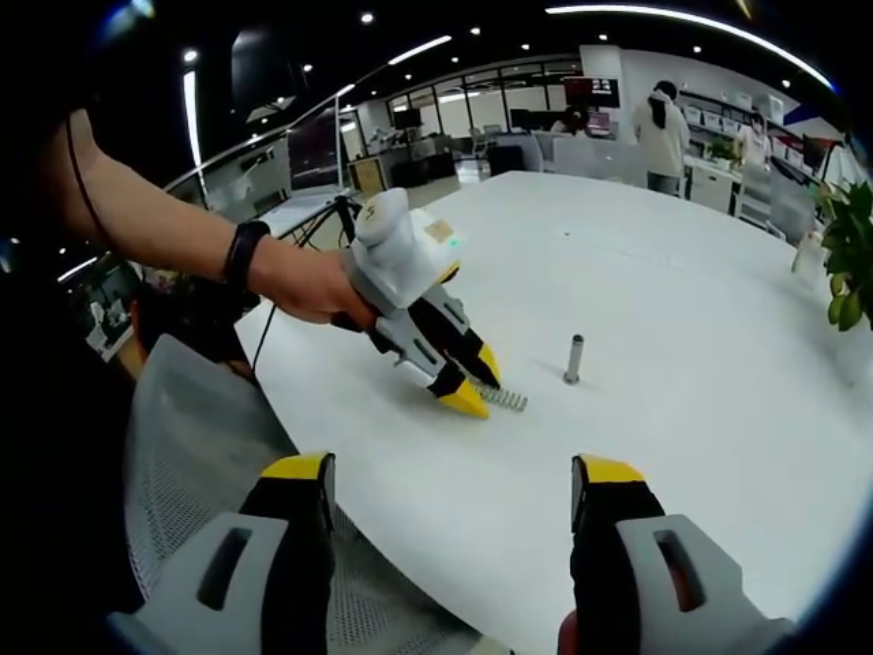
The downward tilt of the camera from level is 39 degrees.
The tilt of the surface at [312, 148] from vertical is 13 degrees.
